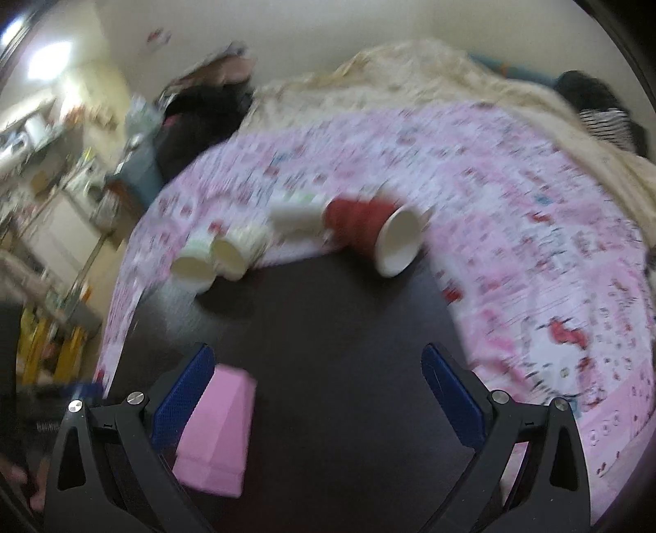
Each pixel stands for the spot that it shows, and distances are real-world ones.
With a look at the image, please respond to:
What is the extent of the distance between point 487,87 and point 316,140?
31.67 inches

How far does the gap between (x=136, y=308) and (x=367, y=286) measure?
15.78 inches

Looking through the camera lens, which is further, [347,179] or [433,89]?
[433,89]

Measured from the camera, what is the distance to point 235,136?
2.660 feet

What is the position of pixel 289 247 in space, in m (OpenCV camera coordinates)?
(-0.044, -0.039, 0.394)

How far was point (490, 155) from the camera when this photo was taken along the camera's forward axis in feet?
1.373

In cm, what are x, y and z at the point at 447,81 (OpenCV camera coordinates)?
(62.5, -92.0, 83.0)

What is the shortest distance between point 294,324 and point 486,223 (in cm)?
30.5

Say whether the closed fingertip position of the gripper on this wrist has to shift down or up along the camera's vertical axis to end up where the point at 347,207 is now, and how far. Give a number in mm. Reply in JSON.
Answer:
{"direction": "up", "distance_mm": 120}

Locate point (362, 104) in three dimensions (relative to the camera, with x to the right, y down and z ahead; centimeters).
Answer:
(18.0, -67.3, 83.7)

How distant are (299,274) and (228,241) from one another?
0.110 metres

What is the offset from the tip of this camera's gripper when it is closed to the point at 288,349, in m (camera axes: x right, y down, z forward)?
(-0.034, 0.051, 0.146)

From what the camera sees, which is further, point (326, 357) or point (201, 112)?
point (201, 112)

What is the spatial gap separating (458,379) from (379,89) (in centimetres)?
128.1

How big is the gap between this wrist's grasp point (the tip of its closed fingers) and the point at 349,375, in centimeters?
13.4

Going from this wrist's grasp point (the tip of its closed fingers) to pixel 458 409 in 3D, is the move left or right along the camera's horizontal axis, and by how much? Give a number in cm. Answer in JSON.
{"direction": "right", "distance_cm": 4.9}

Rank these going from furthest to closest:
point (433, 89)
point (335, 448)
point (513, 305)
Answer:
point (433, 89)
point (513, 305)
point (335, 448)

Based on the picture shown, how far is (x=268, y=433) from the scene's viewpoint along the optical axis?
0.701 ft

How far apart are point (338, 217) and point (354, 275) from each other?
78 millimetres

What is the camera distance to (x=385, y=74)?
96.1cm

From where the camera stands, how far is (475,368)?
206mm

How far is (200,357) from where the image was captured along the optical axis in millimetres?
97

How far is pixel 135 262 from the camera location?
0.454 m

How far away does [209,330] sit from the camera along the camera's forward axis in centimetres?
31.4

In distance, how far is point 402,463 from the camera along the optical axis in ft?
0.546

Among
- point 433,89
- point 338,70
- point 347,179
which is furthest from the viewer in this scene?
point 338,70

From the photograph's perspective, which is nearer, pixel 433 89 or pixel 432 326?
pixel 432 326
